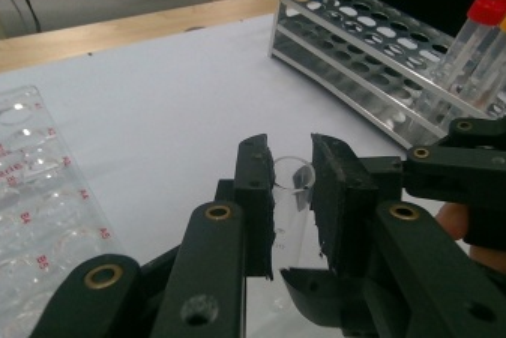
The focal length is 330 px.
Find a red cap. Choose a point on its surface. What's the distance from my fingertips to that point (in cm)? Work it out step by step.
Where the fingertips would meet: at (284, 179), depth ≈ 11.4 cm
Red cap: at (487, 11), depth ≈ 21.6 cm
Forward = object depth − fingertip depth = 21.6 − 11.4 = 10.2 cm
Right of the fingertips ≈ 14.5 cm
Down from the fingertips ≈ -10.5 cm
Total distance = √(forward² + right² + down²) = √(10.2² + 14.5² + (-10.5)²) = 20.6 cm
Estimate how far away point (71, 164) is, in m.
0.162
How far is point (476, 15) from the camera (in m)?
0.219
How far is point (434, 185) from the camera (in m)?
0.115
